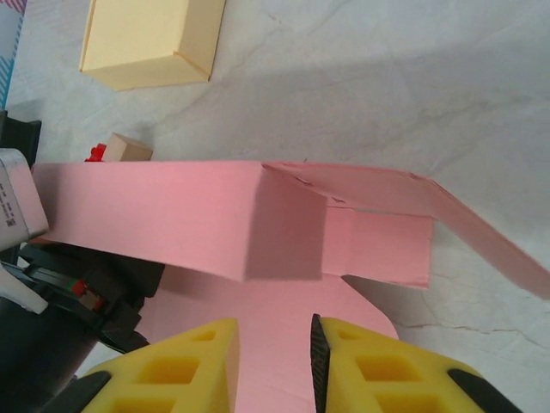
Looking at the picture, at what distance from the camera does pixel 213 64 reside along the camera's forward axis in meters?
0.307

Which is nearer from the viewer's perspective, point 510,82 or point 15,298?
point 15,298

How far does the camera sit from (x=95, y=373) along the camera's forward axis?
6.2 centimetres

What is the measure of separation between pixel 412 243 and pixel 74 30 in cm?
51.2

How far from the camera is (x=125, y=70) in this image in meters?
0.326

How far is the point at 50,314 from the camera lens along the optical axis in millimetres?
169

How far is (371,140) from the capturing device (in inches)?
8.68

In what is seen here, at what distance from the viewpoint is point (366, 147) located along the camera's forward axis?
22.2cm

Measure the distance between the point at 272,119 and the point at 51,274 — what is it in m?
0.180

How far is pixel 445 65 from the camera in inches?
7.96

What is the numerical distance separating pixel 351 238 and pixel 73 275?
15.1 centimetres

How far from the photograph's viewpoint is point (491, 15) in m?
0.193

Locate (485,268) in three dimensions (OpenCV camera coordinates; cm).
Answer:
(11.5, 3.3, 17.9)

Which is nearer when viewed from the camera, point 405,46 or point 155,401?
point 155,401

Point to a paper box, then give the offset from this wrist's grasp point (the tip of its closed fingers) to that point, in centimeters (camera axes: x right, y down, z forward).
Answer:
[172,215], offset (-3.7, -3.2, 2.9)

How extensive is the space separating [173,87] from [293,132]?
0.500 ft

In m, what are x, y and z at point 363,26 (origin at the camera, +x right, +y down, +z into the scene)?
(0.064, -0.126, 0.234)

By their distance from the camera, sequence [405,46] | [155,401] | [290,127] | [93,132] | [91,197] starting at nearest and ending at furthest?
[155,401], [91,197], [405,46], [290,127], [93,132]
